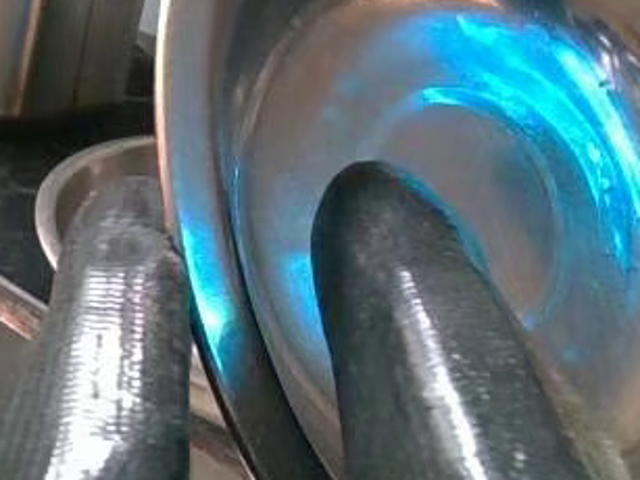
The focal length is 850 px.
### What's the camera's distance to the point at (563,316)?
16.6 centimetres

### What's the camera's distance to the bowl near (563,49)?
16.6 centimetres

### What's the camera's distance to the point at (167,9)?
8.8 centimetres

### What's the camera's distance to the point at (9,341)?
27.2 centimetres

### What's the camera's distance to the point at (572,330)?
16.6 centimetres

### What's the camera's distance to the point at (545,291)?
16.5 centimetres

